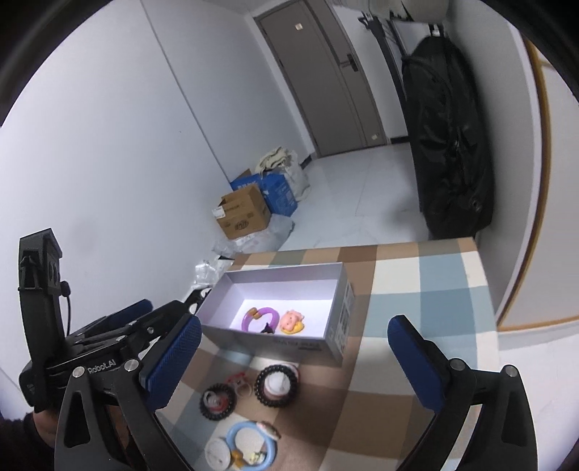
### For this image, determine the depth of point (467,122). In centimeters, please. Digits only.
24.8

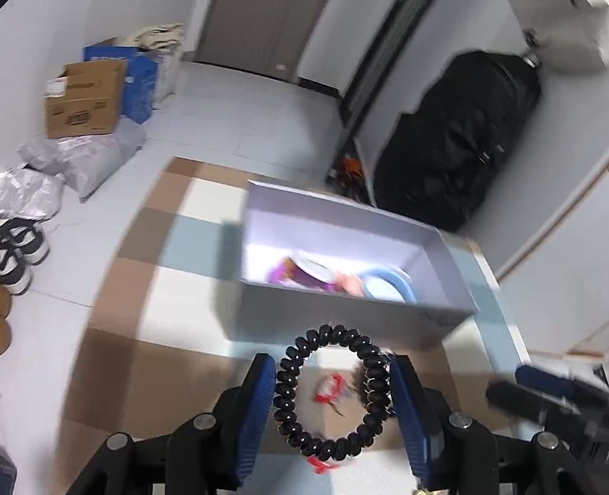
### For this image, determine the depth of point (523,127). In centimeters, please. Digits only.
43.0

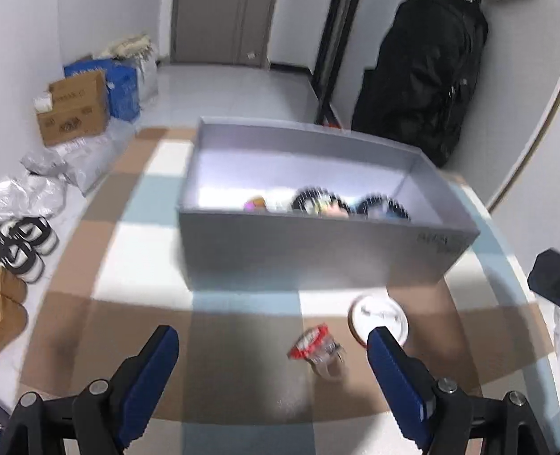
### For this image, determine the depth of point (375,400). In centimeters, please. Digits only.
12.0

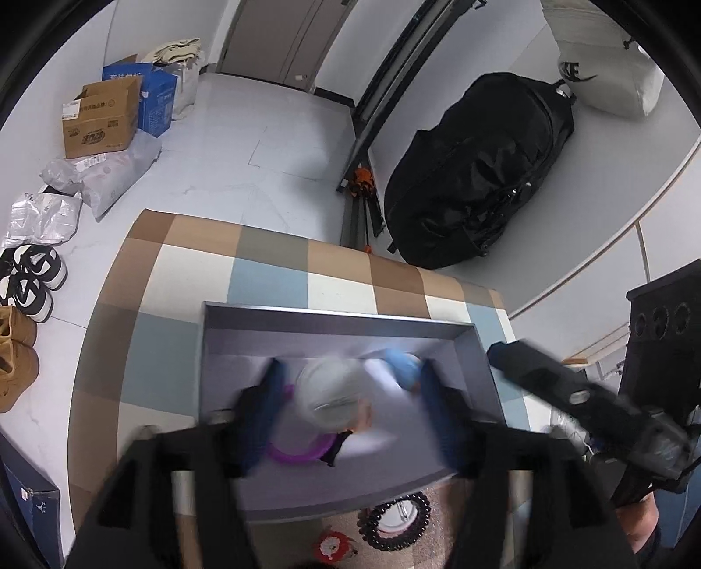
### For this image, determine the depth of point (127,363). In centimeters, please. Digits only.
12.2

